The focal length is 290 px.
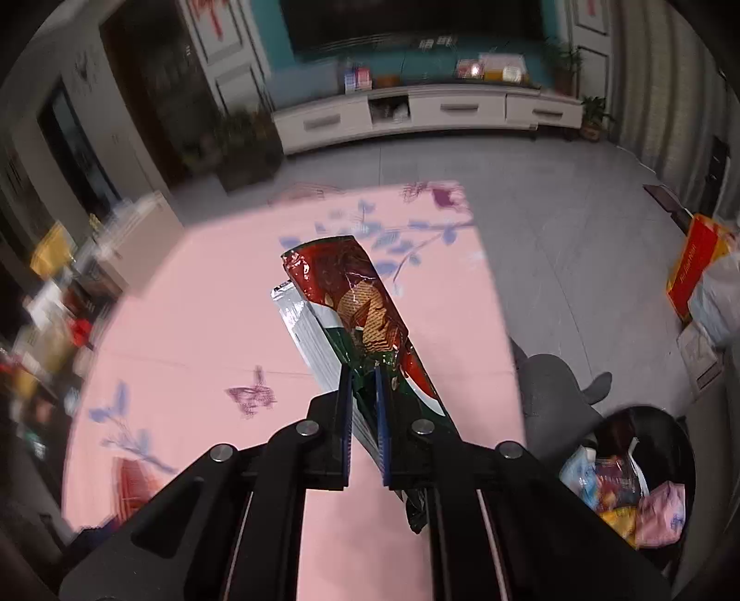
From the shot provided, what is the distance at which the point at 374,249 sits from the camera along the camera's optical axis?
0.37m

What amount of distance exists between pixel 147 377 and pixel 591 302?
1.08 metres

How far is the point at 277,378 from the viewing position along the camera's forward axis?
0.902 feet

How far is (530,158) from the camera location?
4.166 feet

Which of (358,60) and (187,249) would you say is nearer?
(187,249)

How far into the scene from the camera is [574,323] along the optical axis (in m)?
0.66

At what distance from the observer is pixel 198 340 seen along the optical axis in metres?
0.33

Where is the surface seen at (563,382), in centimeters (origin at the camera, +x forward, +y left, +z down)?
(35.4, -30.5, 12.6)

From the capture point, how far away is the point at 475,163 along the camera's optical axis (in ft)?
4.22

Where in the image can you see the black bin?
(685,445)

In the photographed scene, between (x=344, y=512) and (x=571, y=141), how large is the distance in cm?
229.3

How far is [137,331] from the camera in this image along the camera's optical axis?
1.215ft

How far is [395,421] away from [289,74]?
6.333ft

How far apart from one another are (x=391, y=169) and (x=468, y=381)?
1.36 m

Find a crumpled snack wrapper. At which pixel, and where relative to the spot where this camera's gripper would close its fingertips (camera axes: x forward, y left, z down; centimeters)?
(356,304), offset (0.1, 0.6, -3.5)

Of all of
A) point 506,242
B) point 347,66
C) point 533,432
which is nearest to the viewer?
point 533,432

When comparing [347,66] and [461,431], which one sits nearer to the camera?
[461,431]

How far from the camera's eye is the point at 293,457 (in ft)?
0.21

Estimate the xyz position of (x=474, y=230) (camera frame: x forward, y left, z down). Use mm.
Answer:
(356, -145, -95)
